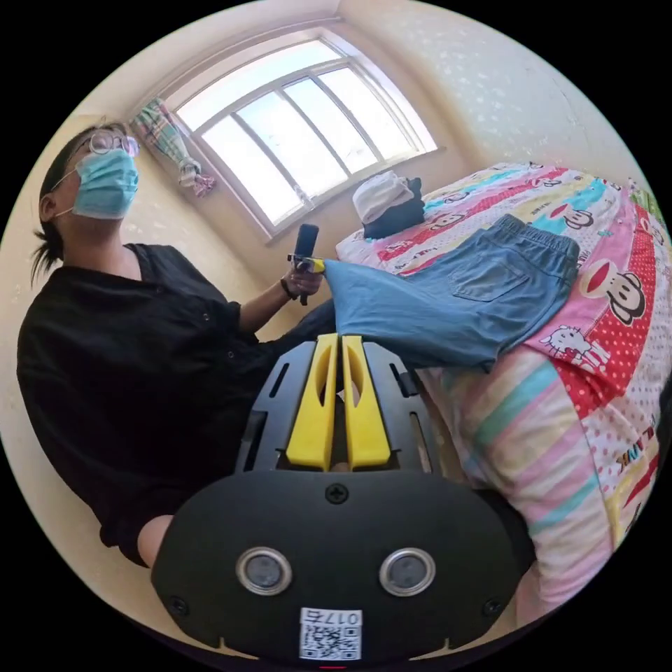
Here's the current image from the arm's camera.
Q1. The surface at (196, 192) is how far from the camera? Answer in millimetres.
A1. 975 mm

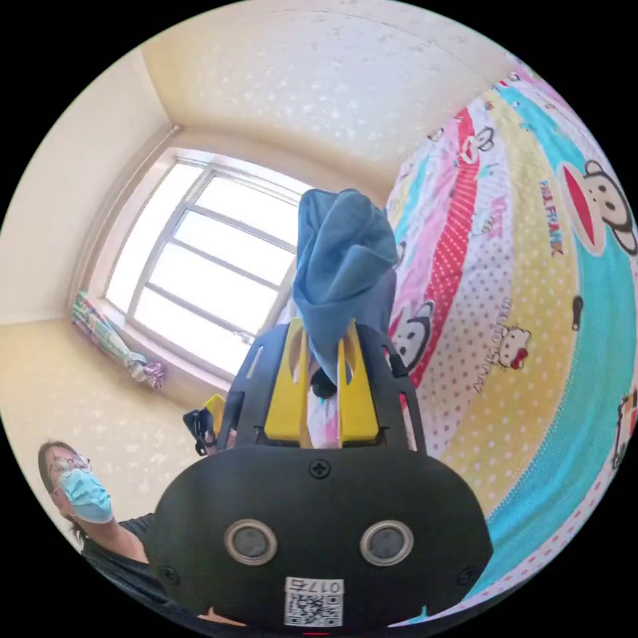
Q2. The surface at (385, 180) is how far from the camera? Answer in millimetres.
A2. 1114 mm

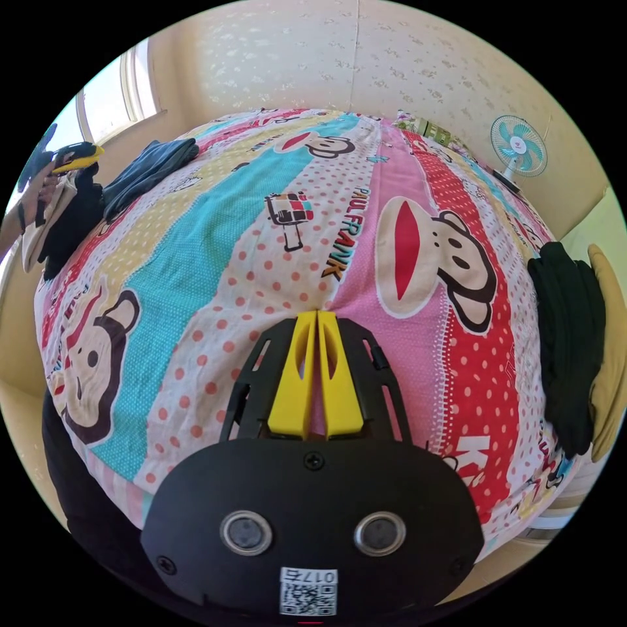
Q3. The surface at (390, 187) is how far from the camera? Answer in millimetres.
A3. 228 mm

